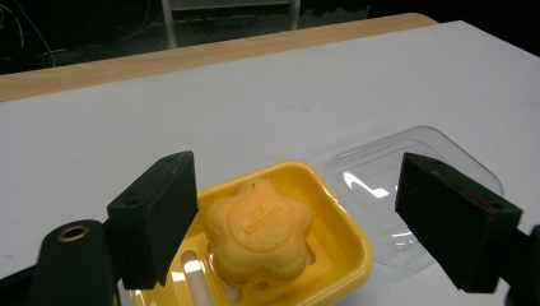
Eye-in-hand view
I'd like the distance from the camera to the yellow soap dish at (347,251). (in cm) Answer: 17 cm
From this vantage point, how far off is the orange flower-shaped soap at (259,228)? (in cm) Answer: 15 cm
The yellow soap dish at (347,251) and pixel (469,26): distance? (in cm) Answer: 54 cm
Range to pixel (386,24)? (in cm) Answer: 52 cm
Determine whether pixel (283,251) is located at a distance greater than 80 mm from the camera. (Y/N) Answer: Y
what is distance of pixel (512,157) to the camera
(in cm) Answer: 27 cm
